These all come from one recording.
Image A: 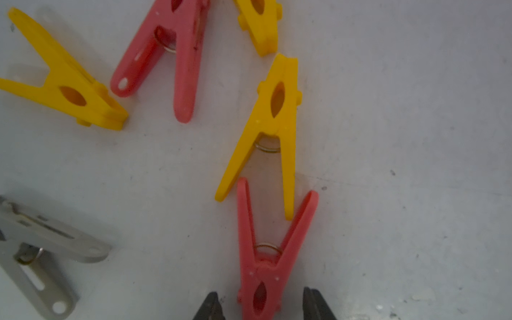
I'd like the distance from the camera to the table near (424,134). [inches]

3.7

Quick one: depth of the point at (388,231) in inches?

3.7

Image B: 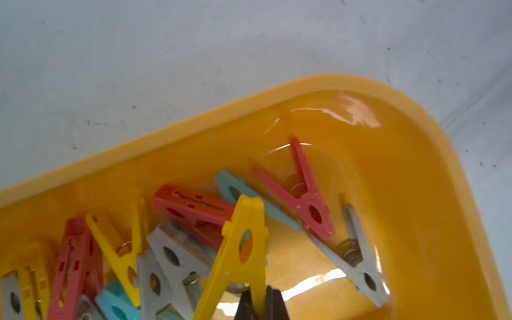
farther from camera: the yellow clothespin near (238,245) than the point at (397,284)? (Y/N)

N

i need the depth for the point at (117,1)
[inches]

5.3

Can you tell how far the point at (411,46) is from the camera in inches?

5.6

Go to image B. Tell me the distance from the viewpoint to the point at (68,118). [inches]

5.4

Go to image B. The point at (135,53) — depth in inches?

5.4

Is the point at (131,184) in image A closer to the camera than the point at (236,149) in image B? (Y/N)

Y

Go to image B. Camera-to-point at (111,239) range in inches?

5.1

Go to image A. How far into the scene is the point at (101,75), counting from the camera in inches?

3.8

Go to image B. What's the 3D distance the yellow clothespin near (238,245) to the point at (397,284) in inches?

4.7

